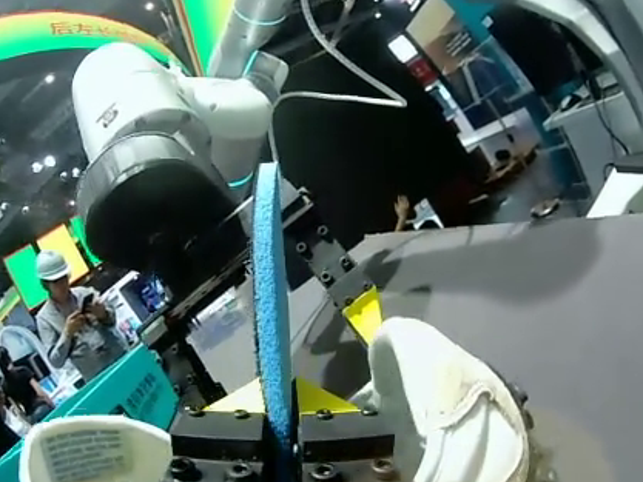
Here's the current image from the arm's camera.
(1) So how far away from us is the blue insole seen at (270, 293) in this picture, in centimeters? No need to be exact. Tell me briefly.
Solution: About 9 cm from the camera.
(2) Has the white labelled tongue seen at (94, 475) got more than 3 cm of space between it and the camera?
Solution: yep
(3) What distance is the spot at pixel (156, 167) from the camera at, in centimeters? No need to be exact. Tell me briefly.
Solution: Around 12 cm.
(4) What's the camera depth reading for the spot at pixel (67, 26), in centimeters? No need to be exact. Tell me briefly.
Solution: 218 cm, roughly.
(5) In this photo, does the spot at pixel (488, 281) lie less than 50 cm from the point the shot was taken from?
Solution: yep
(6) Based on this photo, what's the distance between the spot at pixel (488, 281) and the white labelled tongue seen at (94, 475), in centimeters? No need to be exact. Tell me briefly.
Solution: Around 36 cm.
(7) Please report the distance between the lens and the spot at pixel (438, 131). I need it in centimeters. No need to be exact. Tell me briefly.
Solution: I'd estimate 261 cm.
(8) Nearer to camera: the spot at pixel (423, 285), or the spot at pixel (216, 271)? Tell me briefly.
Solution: It looks like the spot at pixel (216, 271) is nearer.
